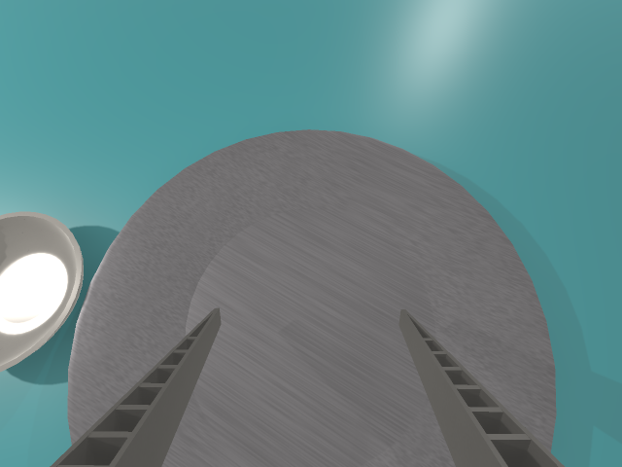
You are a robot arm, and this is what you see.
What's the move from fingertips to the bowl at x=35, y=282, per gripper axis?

About 0.177 m to the left, 0.002 m up and 0.033 m forward.

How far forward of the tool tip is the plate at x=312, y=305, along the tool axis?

Close to 0.023 m.

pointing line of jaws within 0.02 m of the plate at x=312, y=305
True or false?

true

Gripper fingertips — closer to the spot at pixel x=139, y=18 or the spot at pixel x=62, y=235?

The spot at pixel x=62, y=235 sits closer.

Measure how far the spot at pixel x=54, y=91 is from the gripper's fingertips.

Something like 0.288 m.

